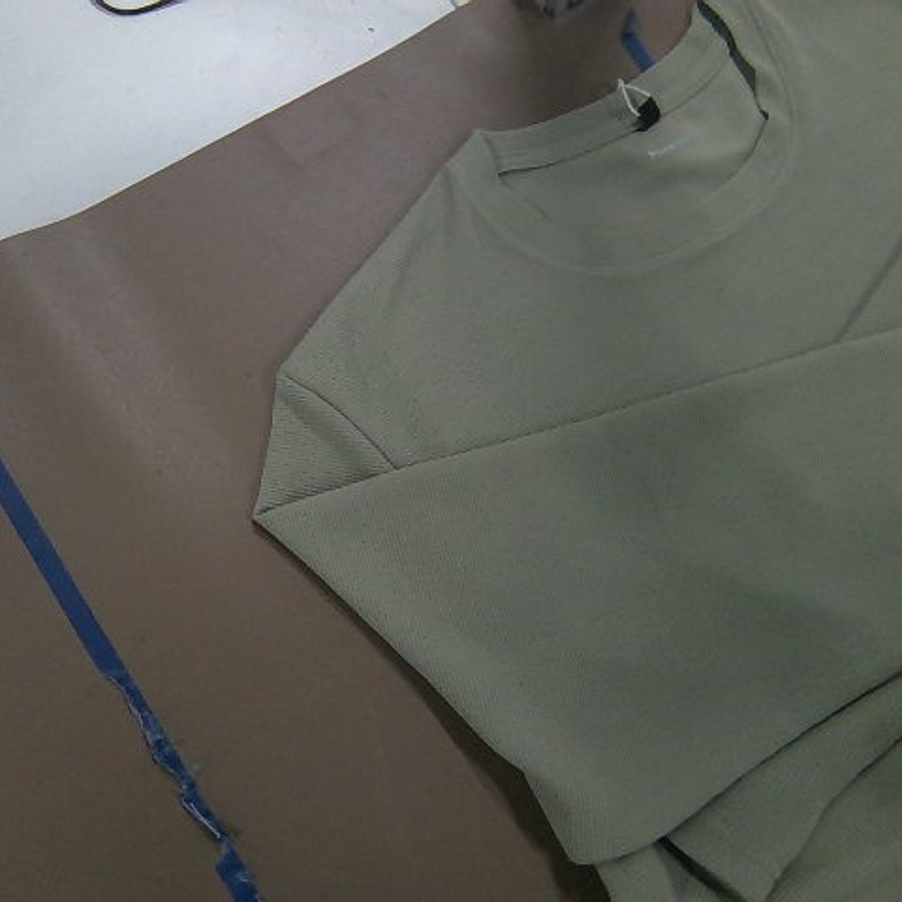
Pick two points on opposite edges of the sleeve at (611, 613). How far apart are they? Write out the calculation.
Real size: about 18.9 cm
Edges: (594, 417), (632, 849)
Size in pixels = sqrt((632 - 594)^2 + (849 - 417)^2) = 434 px
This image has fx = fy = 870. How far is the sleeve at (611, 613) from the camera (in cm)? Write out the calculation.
Distance from the camera = focal length * real size / size in pixels = 870 * 18.9 / 434 = 37.9 cm
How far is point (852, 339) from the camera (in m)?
0.437
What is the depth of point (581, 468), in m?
0.410
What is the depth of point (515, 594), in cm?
39.2
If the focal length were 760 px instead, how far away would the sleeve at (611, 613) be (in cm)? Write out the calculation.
Distance from the camera = focal length * real size / size in pixels = 760 * 18.9 / 434 = 33.1 cm
